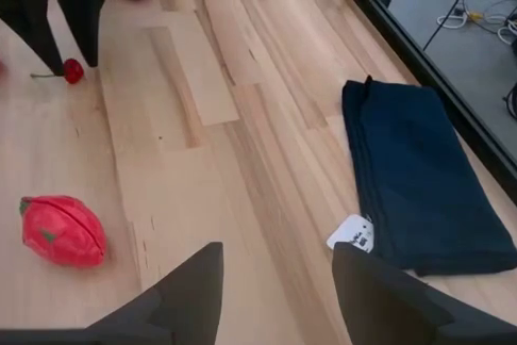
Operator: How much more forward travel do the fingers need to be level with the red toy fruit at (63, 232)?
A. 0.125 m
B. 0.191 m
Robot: A. 0.125 m
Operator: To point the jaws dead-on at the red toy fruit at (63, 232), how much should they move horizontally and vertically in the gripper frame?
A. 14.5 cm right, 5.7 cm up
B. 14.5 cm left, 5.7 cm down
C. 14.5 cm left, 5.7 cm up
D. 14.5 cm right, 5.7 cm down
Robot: B. 14.5 cm left, 5.7 cm down
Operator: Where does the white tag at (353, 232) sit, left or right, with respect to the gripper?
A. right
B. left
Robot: A. right
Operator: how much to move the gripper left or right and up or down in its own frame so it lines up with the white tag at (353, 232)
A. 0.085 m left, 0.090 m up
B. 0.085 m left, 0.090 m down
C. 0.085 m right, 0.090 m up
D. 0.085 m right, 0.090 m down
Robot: D. 0.085 m right, 0.090 m down
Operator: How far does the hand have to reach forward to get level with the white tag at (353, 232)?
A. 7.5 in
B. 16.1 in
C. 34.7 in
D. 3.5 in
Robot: A. 7.5 in
